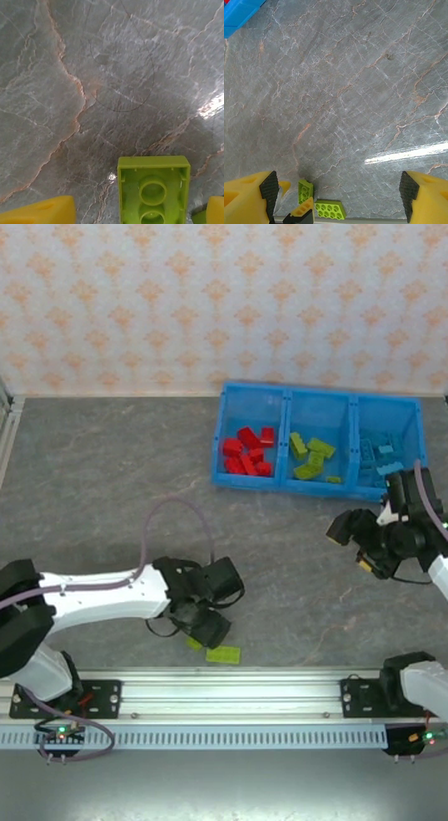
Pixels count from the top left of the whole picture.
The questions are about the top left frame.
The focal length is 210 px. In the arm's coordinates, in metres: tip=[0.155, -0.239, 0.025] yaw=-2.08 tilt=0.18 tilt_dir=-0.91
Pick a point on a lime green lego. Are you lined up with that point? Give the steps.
Lime green lego: pixel (153, 197)
Where the gripper would land: (139, 199)
Gap right in the picture ≈ 0.005 m
Gap up in the picture ≈ 0.001 m
Picture right, in the arm's axes = (cos(yaw), sin(yaw)) = (cos(-2.08), sin(-2.08)) = (-0.487, -0.873)
Picture up, in the arm's axes = (-sin(yaw), cos(yaw)) = (0.873, -0.487)
Move = gap right * picture right + gap up * picture up = 0.005 * (-0.487, -0.873) + 0.001 * (0.873, -0.487) = (-0.002, -0.005) m
New position = tip + move = (0.155, -0.239) + (-0.002, -0.005) = (0.153, -0.244) m
Length of the move = sqrt((-0.002)^2 + (-0.005)^2) = 0.005 m
Lined up (within 0.02 m)? 0.005 < 0.02, so yes
